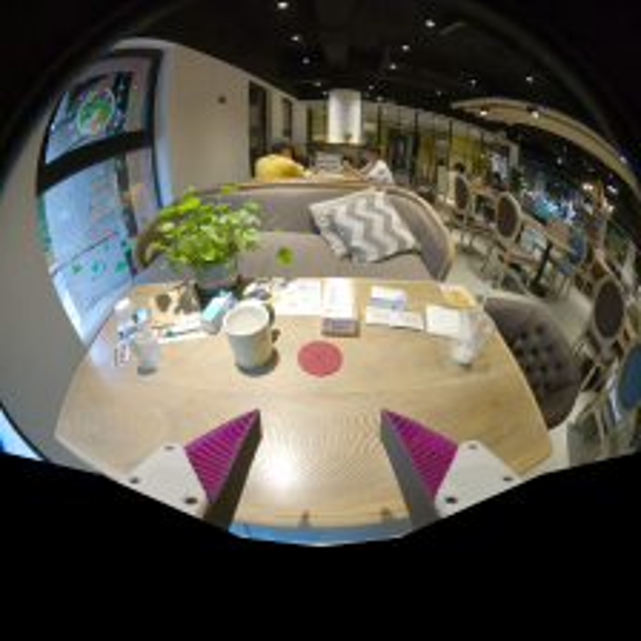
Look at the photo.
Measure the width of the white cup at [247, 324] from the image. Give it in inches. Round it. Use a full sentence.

The physical width of the white cup at [247, 324] comes out to 3 inches.

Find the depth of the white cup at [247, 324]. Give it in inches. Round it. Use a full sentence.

Relative to the camera, the white cup at [247, 324] sits at a depth of 19 inches.

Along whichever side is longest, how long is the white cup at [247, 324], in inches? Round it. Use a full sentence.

Based on the photo, the length of the white cup at [247, 324] is estimated at 5 inches.

